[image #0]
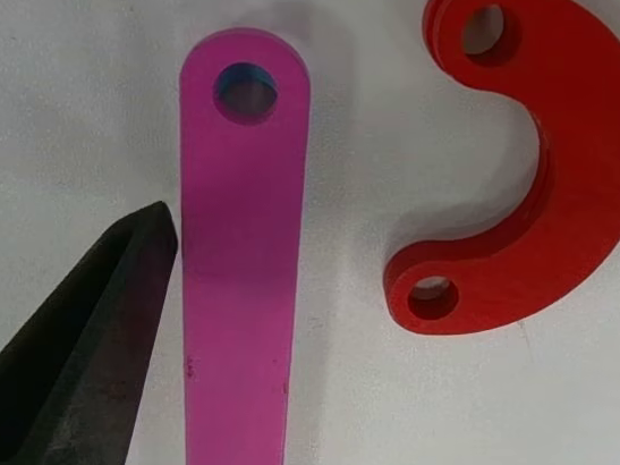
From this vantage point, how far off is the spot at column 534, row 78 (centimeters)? 11.8
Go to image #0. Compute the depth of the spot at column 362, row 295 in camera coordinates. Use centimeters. 14.6
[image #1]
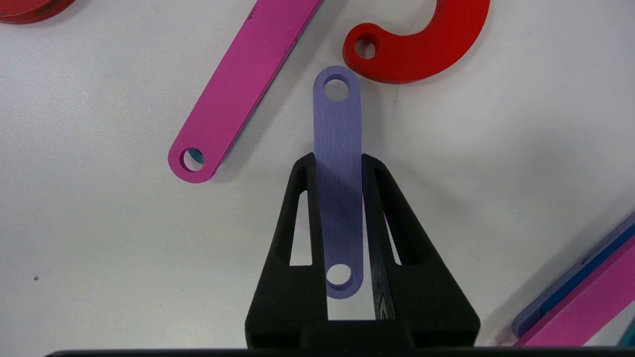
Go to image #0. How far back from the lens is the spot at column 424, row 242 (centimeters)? 13.9
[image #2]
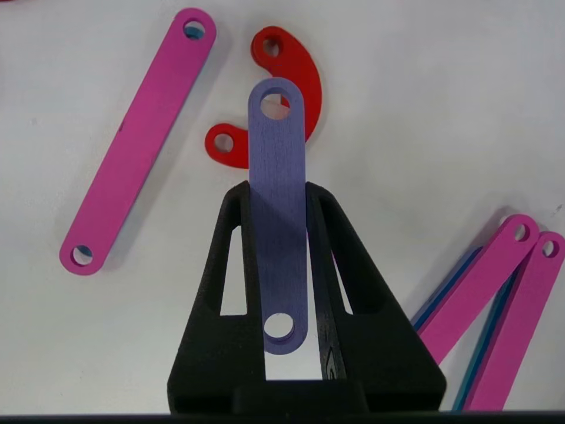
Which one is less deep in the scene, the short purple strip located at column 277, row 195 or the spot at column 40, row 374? short purple strip located at column 277, row 195
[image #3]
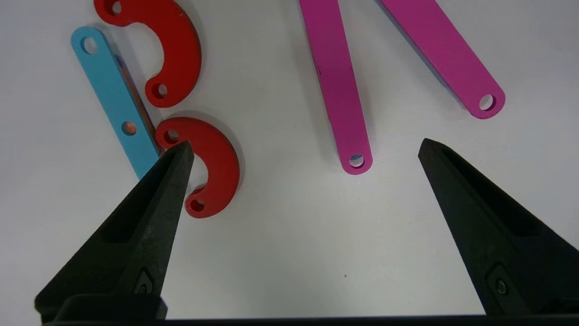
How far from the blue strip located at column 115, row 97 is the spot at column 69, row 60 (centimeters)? 4.1
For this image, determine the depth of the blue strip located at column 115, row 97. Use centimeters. 17.3
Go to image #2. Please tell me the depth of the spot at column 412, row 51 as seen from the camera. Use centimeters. 19.7
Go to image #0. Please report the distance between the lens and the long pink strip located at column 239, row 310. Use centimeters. 13.2
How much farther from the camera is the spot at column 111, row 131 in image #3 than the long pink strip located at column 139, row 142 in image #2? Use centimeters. 3.2
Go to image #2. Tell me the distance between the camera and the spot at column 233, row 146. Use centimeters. 17.6
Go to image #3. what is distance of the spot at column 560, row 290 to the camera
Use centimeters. 6.2
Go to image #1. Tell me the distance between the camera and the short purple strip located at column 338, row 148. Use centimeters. 11.8
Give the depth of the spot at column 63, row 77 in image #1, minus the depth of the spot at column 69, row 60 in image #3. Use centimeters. -4.8
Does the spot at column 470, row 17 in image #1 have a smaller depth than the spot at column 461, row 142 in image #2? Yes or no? yes
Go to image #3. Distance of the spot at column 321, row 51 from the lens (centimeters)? 16.1
